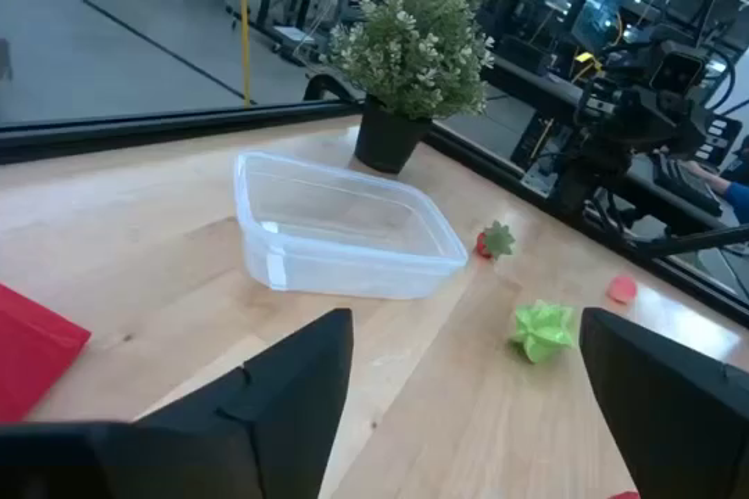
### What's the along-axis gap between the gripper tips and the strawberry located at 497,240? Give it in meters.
The strawberry located at 497,240 lies ahead of the gripper tips, along the gripper axis, by 0.359 m.

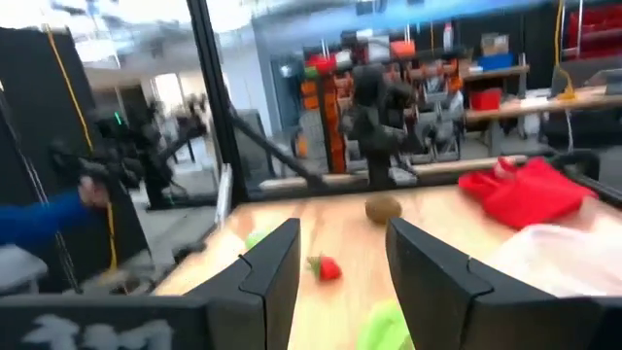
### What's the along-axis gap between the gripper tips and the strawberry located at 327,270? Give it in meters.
The strawberry located at 327,270 lies ahead of the gripper tips, along the gripper axis, by 0.262 m.

